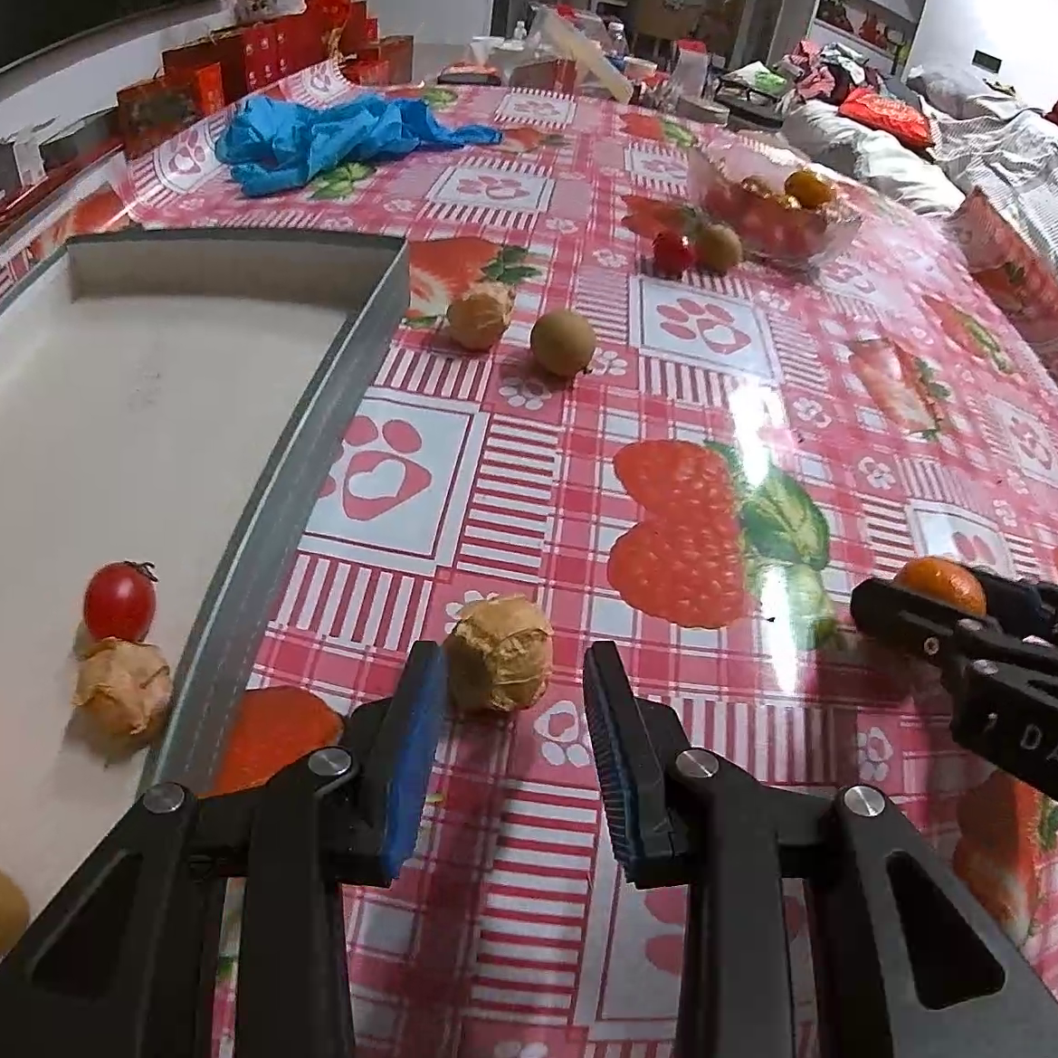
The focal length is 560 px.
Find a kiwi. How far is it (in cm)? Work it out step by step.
Position in the image: (561, 342)
Edge pixels: (533, 328), (592, 357)
Apparent span = sqrt((592 - 533)**2 + (357 - 328)**2) = 66 px
True span ~ 2.5 cm
Depth = focal length * true span / apparent span = 560 * 2.5 / 66 = 21.2 cm
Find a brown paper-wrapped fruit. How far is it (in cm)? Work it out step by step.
Position in the image: (500, 656)
Edge pixels: (498, 596), (498, 711)
Apparent span = 711 - 596 = 115 px
True span ~ 2.8 cm
Depth = focal length * true span / apparent span = 560 * 2.8 / 115 = 13.6 cm
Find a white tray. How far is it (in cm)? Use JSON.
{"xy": [148, 403], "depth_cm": 18.5}
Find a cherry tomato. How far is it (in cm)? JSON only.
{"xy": [671, 248], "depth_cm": 26.7}
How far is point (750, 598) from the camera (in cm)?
16.6
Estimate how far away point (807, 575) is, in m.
0.173
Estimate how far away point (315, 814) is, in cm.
6.5
